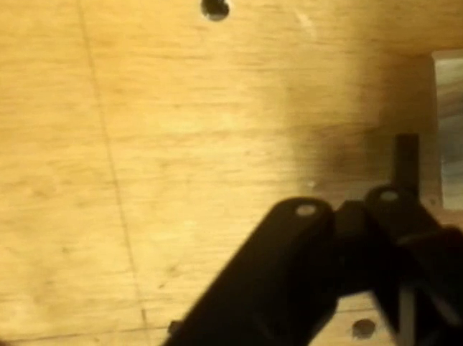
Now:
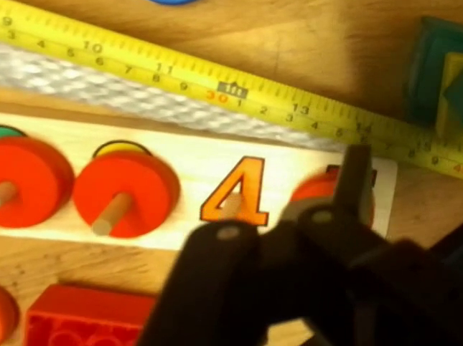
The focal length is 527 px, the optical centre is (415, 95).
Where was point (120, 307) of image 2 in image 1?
out of view
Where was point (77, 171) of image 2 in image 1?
out of view
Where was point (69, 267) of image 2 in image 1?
out of view
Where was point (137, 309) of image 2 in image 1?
out of view
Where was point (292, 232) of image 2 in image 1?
on the gripper
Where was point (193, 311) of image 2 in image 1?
on the gripper
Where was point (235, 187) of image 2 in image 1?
out of view
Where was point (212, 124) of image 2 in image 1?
out of view
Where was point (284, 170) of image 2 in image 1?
out of view
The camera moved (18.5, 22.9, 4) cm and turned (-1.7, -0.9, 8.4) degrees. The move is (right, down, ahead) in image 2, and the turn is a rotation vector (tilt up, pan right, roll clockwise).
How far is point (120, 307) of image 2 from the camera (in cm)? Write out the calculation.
In image 1: out of view, so can't triangulate
Depth ≈ 23.2 cm
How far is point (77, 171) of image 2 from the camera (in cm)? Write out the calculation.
In image 1: out of view, so can't triangulate
Depth ≈ 21.1 cm
